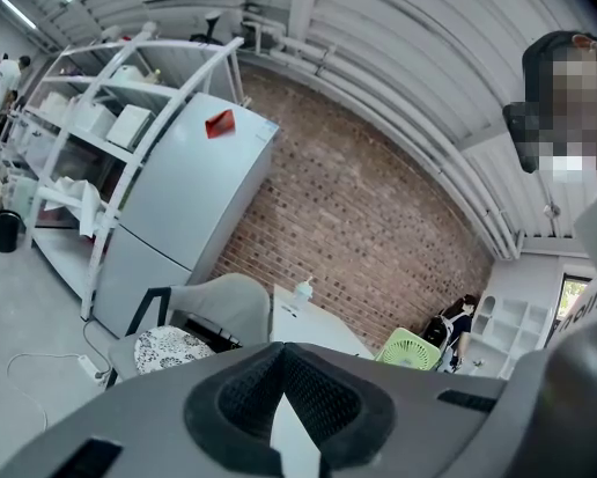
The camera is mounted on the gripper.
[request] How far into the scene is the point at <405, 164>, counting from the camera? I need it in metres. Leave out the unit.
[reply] 1.69
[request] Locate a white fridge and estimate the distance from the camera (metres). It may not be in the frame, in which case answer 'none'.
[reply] <175, 206>, 0.73 m
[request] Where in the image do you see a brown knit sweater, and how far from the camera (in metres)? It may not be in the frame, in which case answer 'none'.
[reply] none
